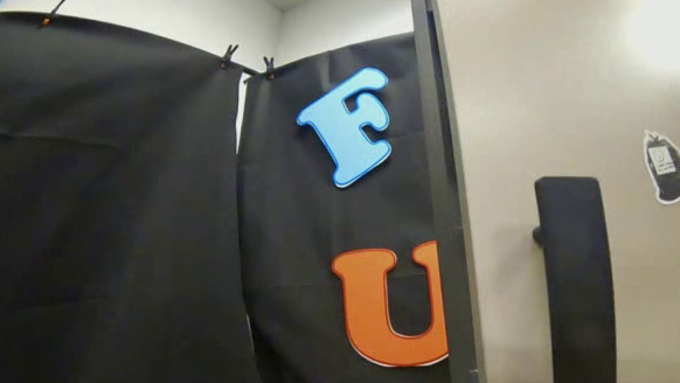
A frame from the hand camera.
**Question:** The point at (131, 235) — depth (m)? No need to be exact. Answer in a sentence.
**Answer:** Along the camera's viewing axis, the point at (131, 235) is 0.71 m out.

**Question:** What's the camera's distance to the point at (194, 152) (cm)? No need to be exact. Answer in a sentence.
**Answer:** The point at (194, 152) is at a depth of 89 cm.

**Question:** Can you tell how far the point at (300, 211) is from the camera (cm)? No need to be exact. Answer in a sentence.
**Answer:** The distance from the camera to the point at (300, 211) is 91 cm.

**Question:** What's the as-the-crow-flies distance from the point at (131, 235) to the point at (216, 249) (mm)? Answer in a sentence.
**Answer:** Measured point to point, the point at (131, 235) and the point at (216, 249) are 224 mm apart.

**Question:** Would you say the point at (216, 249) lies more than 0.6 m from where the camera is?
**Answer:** yes

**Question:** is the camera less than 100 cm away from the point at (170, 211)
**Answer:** yes

